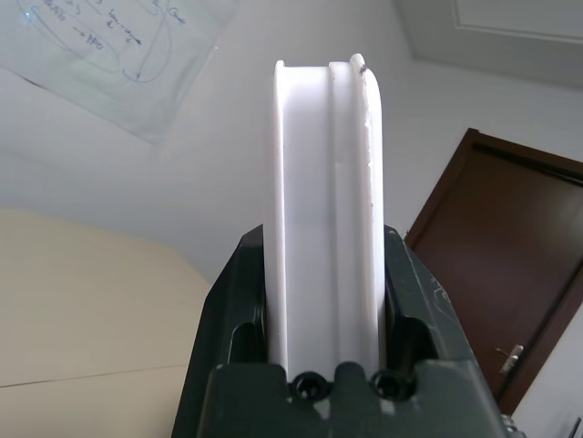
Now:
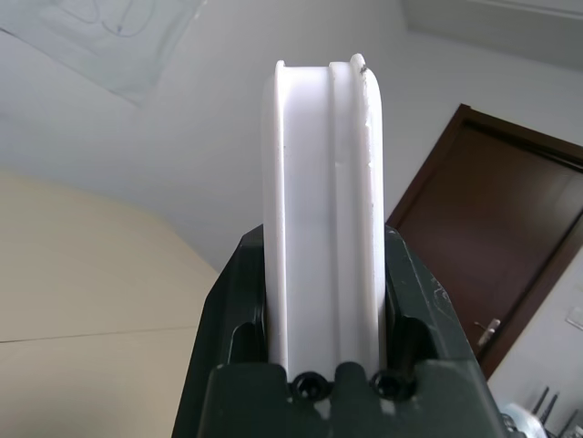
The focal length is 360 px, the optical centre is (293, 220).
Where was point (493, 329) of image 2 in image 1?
[516, 356]
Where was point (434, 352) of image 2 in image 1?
on the gripper
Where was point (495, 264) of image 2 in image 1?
[513, 287]
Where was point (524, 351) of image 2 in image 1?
[550, 379]
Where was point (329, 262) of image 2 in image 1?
moved
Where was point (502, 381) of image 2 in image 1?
[529, 411]
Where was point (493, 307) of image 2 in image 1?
[514, 334]
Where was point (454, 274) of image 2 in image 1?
[471, 298]
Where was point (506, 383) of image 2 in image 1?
[533, 413]
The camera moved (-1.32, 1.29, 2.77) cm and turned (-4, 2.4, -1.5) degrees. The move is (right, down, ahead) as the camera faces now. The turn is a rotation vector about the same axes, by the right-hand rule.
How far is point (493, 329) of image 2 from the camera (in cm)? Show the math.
In image 1: (516, 356)
Lens distortion: small
With the camera's turn undone = (516, 356) rotated by (4, -2.4, 1.5) degrees = (488, 330)
Shift in x = 488 − 493 = -5 px, too small to triangulate
Depth ≈ 183.7 cm
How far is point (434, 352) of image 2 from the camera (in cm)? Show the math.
In image 1: it moves with the camera, so can't triangulate
Depth ≈ 6.8 cm
